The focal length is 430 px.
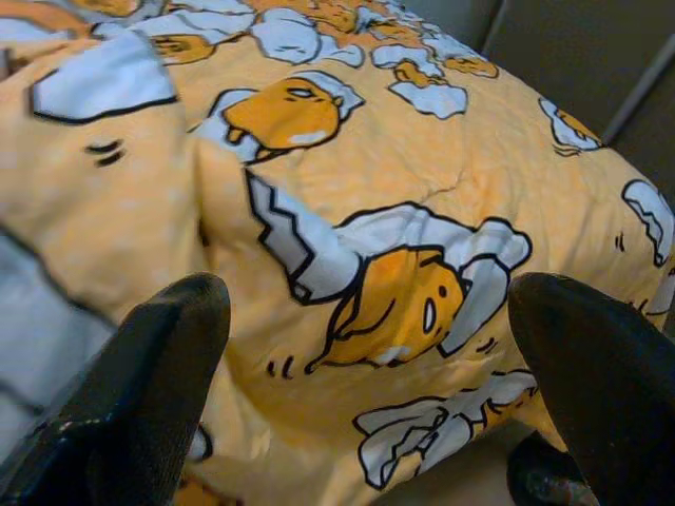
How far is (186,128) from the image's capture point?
0.315m

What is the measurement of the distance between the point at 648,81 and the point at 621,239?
0.810m

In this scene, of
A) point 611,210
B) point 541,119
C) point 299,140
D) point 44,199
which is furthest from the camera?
point 541,119

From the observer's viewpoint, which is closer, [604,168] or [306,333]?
[306,333]

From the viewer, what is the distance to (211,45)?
0.557 m

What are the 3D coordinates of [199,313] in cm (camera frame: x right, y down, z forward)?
(-2.7, 1.3, 8.7)

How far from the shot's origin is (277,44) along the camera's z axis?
0.602m

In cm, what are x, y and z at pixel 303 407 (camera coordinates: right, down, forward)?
(-3.0, 14.6, 39.8)

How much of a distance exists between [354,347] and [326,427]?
13.7cm

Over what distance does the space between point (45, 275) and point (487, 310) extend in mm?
371

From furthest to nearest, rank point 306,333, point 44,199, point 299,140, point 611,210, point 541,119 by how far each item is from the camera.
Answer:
point 541,119
point 611,210
point 299,140
point 306,333
point 44,199

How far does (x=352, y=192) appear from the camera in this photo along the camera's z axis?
390 mm

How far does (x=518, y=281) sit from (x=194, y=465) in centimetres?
28.2

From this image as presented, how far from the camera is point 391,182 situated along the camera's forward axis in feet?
1.361

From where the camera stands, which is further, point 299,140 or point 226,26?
point 226,26

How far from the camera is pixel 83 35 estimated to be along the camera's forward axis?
509mm

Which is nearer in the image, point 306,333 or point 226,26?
point 306,333

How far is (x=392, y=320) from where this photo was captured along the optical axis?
1.175ft

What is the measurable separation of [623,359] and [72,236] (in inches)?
11.52

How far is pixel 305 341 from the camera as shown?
343 millimetres

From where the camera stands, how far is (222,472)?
1.002ft

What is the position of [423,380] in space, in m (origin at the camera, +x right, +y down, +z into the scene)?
(0.090, 0.134, 0.443)

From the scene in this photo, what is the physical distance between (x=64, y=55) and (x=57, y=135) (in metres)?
0.071
